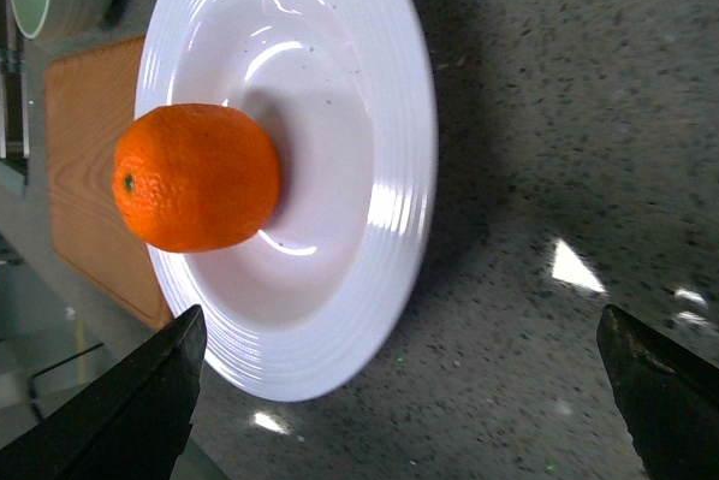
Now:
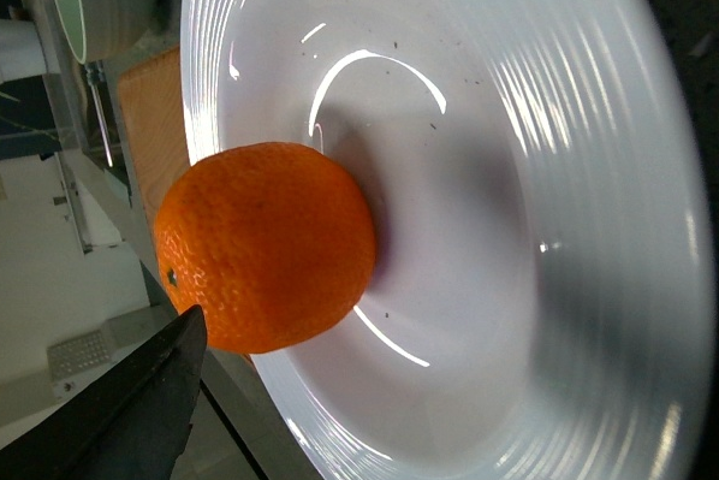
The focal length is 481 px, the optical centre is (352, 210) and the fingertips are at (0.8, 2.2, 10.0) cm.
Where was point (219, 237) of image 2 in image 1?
[176, 148]
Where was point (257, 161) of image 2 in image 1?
[206, 110]
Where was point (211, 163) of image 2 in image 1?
[173, 104]
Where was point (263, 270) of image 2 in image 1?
[204, 175]
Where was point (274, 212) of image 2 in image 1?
[216, 140]
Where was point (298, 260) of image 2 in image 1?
[228, 175]
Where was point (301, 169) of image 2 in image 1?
[236, 119]
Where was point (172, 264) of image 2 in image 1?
[133, 170]
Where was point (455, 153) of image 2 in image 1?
[340, 119]
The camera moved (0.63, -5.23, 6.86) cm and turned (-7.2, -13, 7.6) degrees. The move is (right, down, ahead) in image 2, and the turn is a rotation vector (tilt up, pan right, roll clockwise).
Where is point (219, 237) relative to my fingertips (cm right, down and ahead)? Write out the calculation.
In image 1: (176, 148)
Lens distortion: small
Corrected for the turn = (176, 148) rotated by (7.2, 13, -7.6) degrees = (279, 107)
Parallax in y = 107 - 237 = -130 px
Pixels from centre = 107 - 210 = -103 px
Depth = (focal length * move down - pixels from centre * move ahead) / parallax = (481 * (-5.23) - (-103) * 6.86) / (-130) = (-2515.63 - (-706.58)) / (-130) = -1809.05 / (-130) = 13.9 cm
Right of the camera = (x - centre x) * depth / focal length = (219 - 352) * 13.9 / 481 = -3.8 cm
Down from the camera = (y - centre y) * depth / focal length = (237 - 210) * 13.9 / 481 = 0.8 cm
Offset = (right, down, depth) - fingertips = (-3.8, 0.8, 13.9) - (0.8, 2.2, 10.0) = (-4.6, -1.4, 3.9) cm
Between the fingers? no
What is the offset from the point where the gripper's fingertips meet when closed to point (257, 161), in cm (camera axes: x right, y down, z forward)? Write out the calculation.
In image 1: (206, 110)
Lens distortion: small
Corrected for the turn = (206, 110) rotated by (7.2, 13, -7.6) degrees = (301, 64)
Parallax in y = 64 - 161 = -97 px
Pixels from centre = 64 - 210 = -146 px
Depth = (focal length * move down - pixels from centre * move ahead) / parallax = (481 * (-5.23) - (-146) * 6.86) / (-97) = (-2515.63 - (-1001.56)) / (-97) = -1514.07 / (-97) = 15.6 cm
Right of the camera = (x - centre x) * depth / focal length = (257 - 352) * 15.6 / 481 = -3.1 cm
Down from the camera = (y - centre y) * depth / focal length = (161 - 210) * 15.6 / 481 = -1.6 cm
Offset = (right, down, depth) - fingertips = (-3.1, -1.6, 15.6) - (0.8, 2.2, 10.0) = (-3.9, -3.8, 5.6) cm
Between the fingers? no
